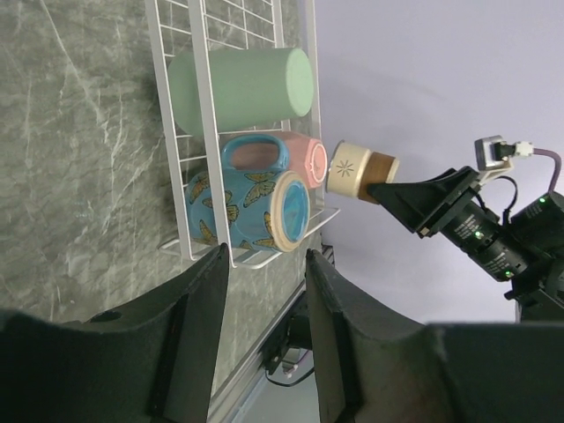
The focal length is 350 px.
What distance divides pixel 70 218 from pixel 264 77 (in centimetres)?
21.6

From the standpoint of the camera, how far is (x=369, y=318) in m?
0.076

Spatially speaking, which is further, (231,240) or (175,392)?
(231,240)

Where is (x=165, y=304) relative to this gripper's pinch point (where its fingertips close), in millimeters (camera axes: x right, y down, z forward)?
(-22, 5, -65)

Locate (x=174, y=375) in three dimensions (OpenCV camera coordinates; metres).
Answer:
(-0.024, 0.037, 0.077)

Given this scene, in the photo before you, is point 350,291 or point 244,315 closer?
point 350,291

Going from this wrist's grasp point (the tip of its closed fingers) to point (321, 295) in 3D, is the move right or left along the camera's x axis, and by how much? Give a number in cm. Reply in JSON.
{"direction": "right", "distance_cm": 1.7}

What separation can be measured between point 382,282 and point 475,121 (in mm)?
450

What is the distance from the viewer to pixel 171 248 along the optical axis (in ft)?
1.377

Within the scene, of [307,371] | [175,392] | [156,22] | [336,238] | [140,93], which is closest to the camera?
[175,392]

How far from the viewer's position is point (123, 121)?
35.3cm

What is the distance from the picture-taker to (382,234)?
863 millimetres

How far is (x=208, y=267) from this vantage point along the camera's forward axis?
116 millimetres

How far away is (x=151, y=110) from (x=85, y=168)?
104 mm

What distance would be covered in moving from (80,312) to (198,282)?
286 millimetres

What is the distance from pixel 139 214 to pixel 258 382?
0.409 m

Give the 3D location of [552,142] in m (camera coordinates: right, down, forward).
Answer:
(0.513, -0.135, 0.643)

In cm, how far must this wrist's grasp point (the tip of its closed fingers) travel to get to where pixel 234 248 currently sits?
22.6

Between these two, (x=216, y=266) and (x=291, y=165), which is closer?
(x=216, y=266)

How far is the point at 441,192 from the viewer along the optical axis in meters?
0.409

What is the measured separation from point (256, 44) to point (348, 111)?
29.7 centimetres

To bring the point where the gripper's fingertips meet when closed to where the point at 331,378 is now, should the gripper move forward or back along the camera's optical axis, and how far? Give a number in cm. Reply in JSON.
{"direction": "back", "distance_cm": 7.5}

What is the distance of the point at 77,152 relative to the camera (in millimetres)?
312

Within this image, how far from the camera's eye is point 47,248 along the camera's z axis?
29.4 cm

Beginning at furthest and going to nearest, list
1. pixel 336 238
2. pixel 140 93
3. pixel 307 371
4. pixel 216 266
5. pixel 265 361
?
pixel 336 238 > pixel 307 371 > pixel 265 361 > pixel 140 93 > pixel 216 266

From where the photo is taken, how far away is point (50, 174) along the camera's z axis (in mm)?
293

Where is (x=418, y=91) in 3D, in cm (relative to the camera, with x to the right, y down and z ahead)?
(28.4, -25.3, 70.9)
